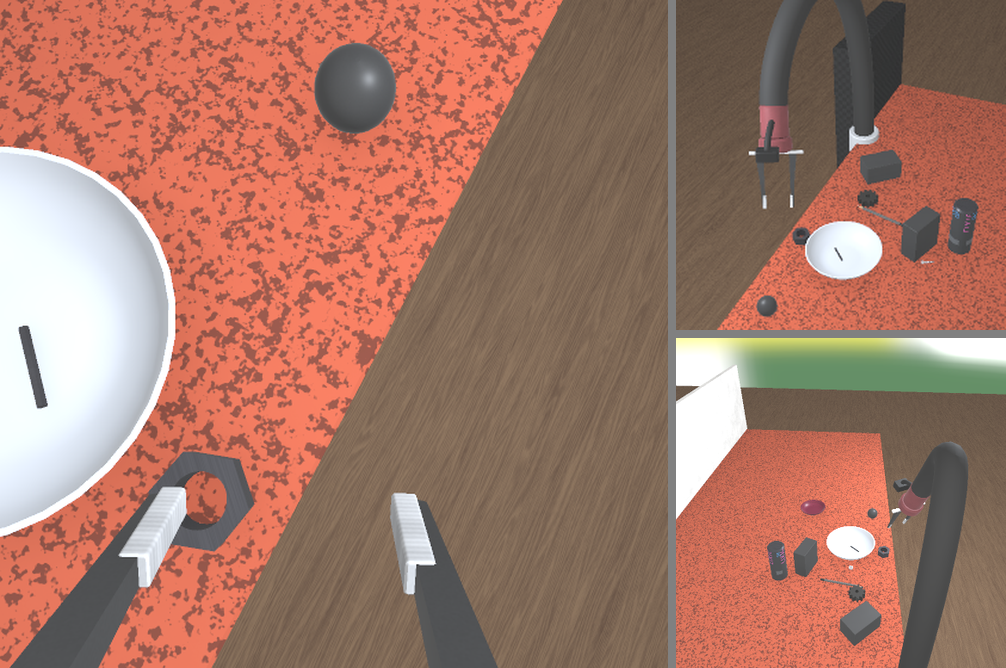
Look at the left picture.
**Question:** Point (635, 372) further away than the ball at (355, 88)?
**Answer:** yes

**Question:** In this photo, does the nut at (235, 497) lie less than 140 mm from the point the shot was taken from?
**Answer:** no

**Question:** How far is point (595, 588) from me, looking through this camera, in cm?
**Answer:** 85.7 cm

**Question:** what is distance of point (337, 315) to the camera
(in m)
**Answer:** 0.265 m

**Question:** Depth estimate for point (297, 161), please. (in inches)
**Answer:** 11.2 in

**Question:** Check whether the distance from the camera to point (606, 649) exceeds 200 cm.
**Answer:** no

